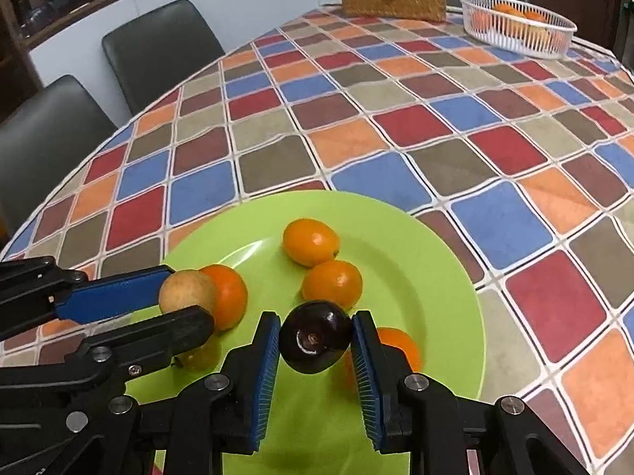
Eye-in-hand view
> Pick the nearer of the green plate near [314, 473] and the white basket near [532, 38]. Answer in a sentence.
In this photo, of the green plate near [314, 473] and the white basket near [532, 38], the one closer to the camera is the green plate.
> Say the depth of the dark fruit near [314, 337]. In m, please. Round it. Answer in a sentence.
The distance between the lens and the dark fruit near [314, 337] is 0.11 m.
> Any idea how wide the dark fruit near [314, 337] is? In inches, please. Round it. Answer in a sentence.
The dark fruit near [314, 337] is roughly 1 in across.
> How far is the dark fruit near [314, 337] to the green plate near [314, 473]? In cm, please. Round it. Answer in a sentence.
The real-world distance between the dark fruit near [314, 337] and the green plate near [314, 473] is approximately 8 cm.
